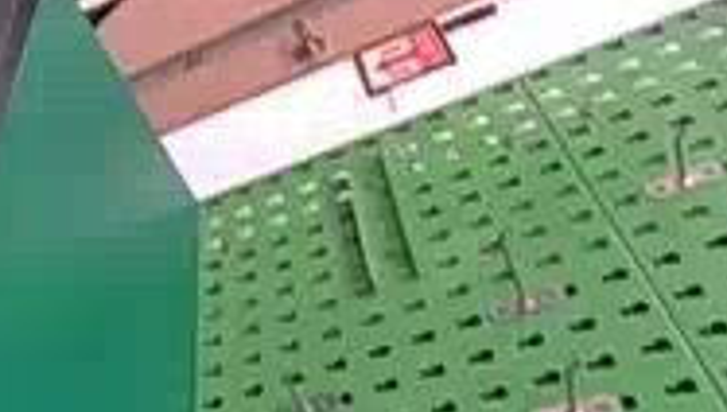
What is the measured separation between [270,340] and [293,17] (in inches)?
43.91

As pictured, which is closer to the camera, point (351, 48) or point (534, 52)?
point (534, 52)

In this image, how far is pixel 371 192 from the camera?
1.153 meters

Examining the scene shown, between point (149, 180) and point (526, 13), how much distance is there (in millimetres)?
803

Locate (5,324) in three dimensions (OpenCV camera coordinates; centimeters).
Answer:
(-27.9, 9.4, 61.9)

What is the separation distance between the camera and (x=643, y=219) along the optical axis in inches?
37.58

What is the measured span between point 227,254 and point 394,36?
2.352ft

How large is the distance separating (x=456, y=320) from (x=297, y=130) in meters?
0.723

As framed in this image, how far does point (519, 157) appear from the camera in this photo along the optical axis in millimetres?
1099

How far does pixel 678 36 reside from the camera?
1184mm

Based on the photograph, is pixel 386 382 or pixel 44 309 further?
pixel 386 382

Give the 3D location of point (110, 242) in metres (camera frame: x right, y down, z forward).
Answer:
(-0.276, 0.040, 0.887)

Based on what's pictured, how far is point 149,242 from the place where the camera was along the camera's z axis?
1.006 meters

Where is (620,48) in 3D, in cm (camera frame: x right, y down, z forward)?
(33.0, -21.0, 121.1)

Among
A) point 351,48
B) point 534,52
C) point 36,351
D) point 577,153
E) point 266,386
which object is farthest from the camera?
point 351,48

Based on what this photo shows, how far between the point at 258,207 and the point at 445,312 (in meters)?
0.381

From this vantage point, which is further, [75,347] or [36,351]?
[75,347]

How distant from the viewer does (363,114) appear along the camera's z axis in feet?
4.976

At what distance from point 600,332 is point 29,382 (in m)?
0.534

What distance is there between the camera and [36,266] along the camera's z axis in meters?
0.702

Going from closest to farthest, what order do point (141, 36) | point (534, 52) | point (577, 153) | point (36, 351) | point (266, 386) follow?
point (36, 351)
point (266, 386)
point (577, 153)
point (534, 52)
point (141, 36)

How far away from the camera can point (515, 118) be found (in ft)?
3.837

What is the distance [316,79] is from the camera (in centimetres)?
168.2
